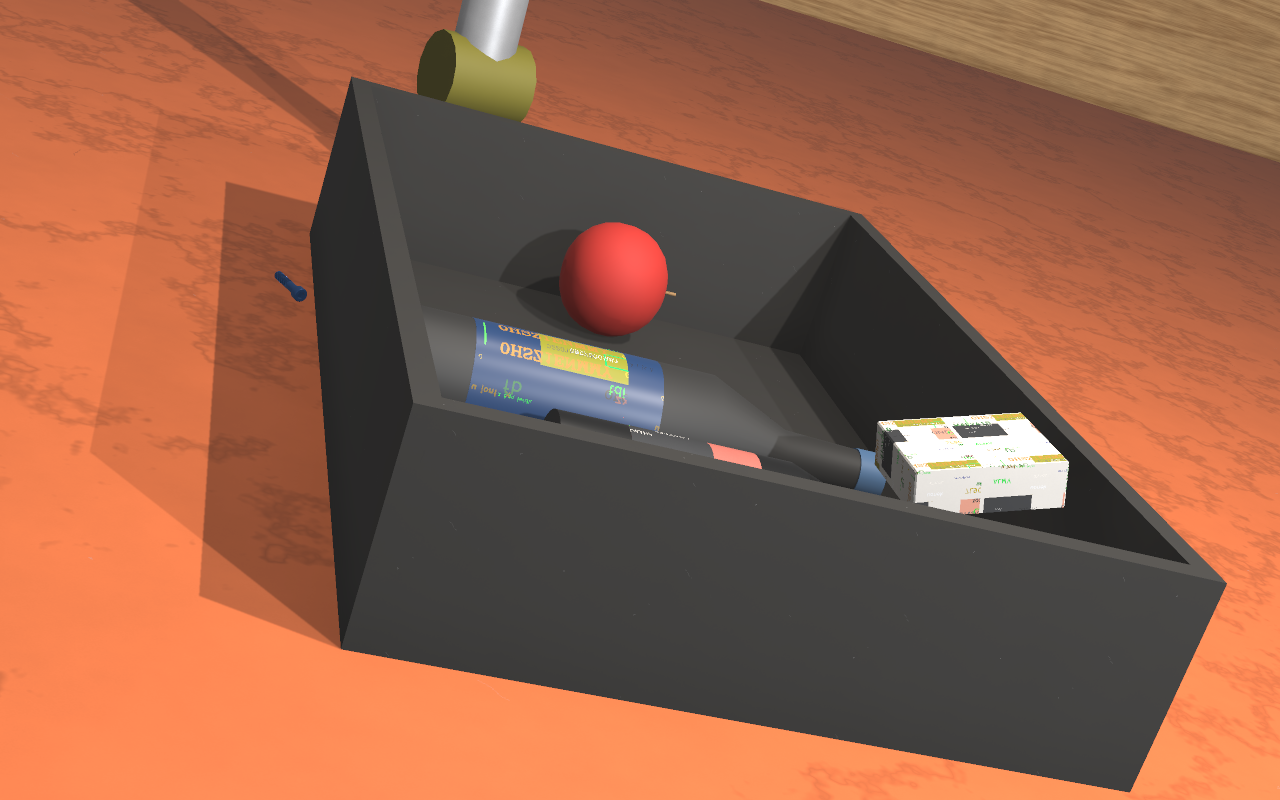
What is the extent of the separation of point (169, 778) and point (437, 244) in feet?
2.373

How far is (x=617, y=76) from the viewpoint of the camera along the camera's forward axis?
2379 mm

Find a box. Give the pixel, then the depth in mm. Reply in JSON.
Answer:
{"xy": [971, 463], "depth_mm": 968}

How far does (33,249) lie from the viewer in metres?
1.152

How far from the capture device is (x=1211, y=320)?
211.2 cm

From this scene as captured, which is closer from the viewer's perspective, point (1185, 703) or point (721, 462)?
point (721, 462)

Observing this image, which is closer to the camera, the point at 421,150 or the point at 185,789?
the point at 185,789

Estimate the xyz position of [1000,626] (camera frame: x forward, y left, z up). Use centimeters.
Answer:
(87.4, -16.9, -10.6)

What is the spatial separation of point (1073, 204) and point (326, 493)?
5.934 ft

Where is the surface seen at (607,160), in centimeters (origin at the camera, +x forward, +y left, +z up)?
(136.4, 2.4, 17.5)

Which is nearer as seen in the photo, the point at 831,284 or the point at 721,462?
the point at 721,462

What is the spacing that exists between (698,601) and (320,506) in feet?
0.711

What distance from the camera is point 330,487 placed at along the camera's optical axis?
3.146ft

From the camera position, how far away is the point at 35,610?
767 mm

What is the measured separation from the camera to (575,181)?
136.6 cm

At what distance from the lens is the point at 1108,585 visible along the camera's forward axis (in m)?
0.877

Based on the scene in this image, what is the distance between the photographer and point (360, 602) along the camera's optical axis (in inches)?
31.81

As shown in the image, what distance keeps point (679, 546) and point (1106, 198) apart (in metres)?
2.032
